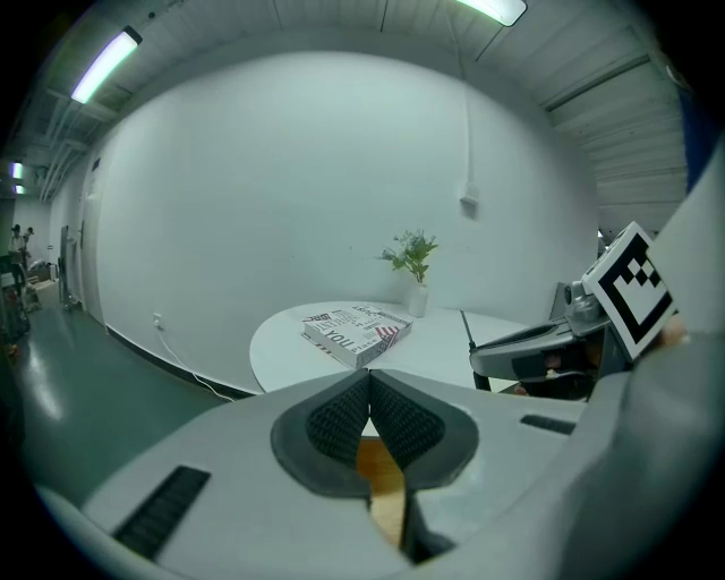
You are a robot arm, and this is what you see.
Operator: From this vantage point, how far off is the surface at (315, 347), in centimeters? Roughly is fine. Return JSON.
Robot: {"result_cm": 33}
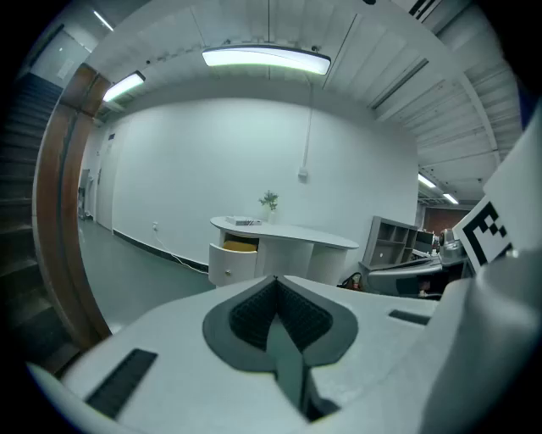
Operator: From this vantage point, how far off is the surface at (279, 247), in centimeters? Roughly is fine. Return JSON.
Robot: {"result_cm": 137}
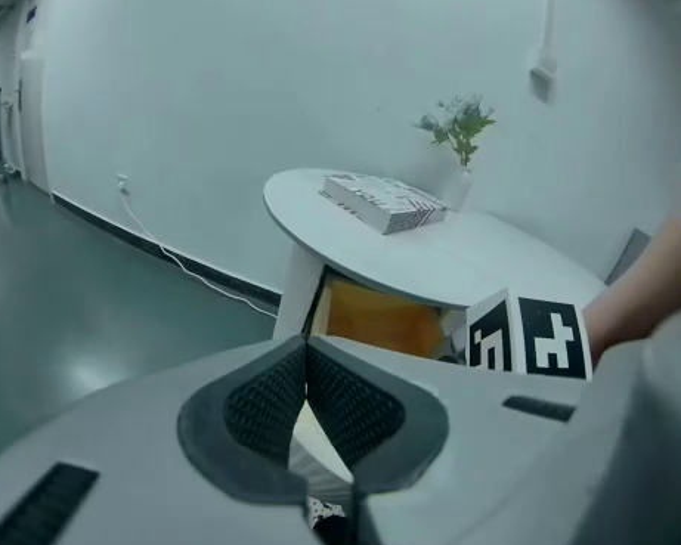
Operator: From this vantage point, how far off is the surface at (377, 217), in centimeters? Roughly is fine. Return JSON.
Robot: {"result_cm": 33}
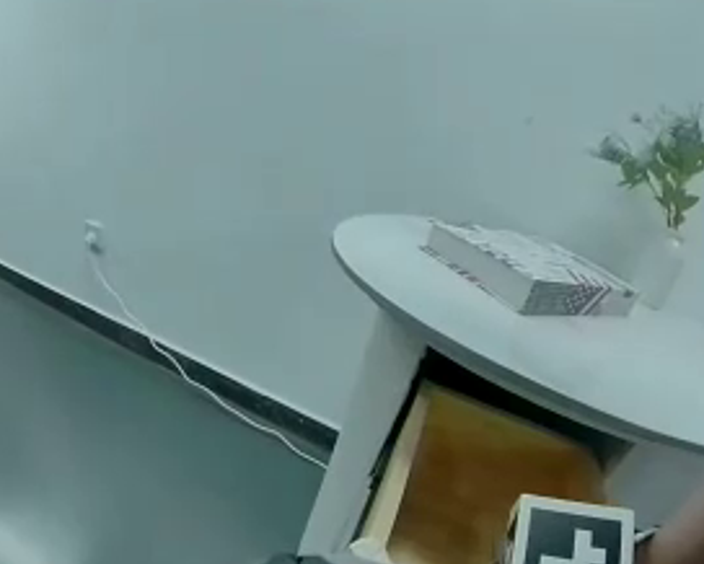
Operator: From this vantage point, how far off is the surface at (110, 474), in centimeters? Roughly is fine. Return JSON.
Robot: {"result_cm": 83}
